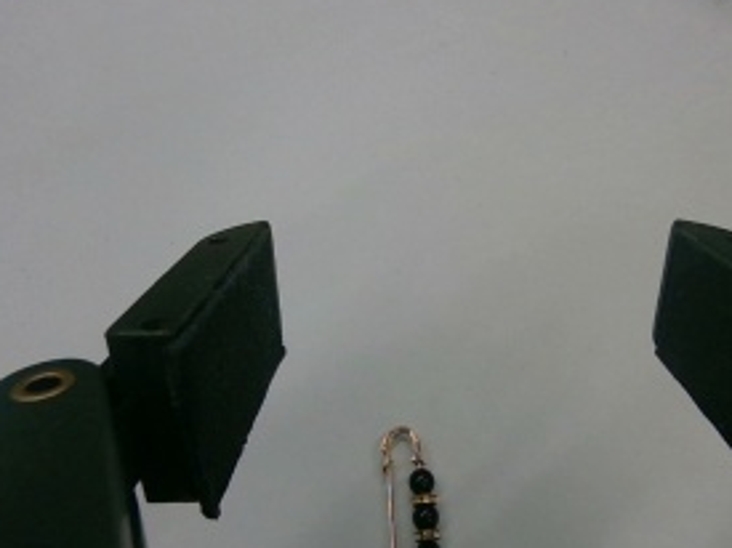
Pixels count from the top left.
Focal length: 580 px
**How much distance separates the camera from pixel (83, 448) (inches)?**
around 2.5 inches

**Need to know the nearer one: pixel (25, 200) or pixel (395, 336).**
pixel (395, 336)

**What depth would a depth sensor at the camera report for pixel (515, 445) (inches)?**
around 6.9 inches

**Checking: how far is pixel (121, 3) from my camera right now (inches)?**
around 13.6 inches

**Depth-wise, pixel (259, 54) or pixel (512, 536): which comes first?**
pixel (512, 536)

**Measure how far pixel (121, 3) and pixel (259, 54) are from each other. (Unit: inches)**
around 3.9 inches

